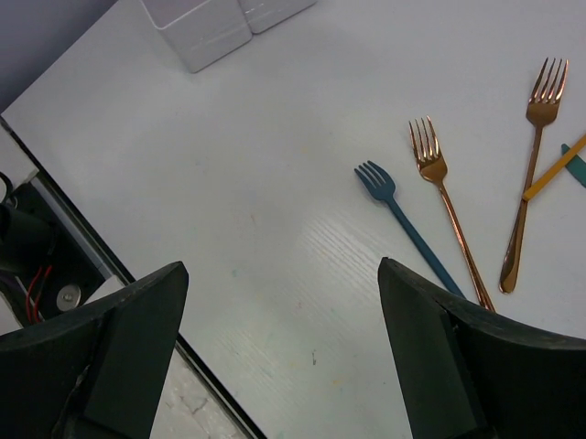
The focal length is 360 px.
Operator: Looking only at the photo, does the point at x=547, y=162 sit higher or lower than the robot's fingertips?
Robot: The point at x=547, y=162 is higher in the photo.
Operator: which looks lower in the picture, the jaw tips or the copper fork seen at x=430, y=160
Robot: In the picture, the jaw tips appear lower than the copper fork seen at x=430, y=160.
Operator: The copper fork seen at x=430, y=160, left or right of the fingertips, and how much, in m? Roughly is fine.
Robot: Just about 0.13 metres to the right.
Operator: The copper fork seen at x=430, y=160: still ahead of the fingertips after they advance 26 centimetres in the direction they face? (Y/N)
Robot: N
